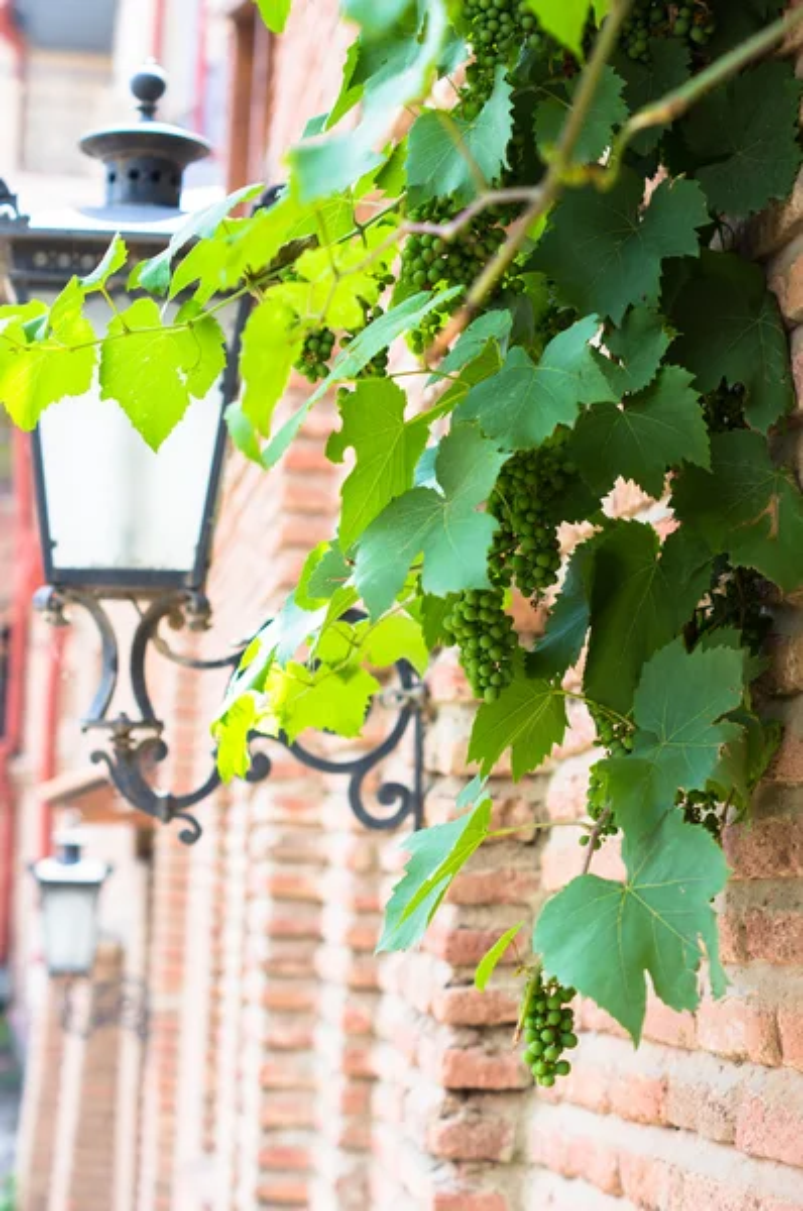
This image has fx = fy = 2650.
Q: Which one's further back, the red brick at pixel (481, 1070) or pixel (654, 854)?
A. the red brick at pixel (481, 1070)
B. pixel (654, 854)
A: A
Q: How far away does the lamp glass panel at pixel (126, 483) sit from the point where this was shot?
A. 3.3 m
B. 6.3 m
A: A
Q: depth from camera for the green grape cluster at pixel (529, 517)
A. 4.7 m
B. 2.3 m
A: B
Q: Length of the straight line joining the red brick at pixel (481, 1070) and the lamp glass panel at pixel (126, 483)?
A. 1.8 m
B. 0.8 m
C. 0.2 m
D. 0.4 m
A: B
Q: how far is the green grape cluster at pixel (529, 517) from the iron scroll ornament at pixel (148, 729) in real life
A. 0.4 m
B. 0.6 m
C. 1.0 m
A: C
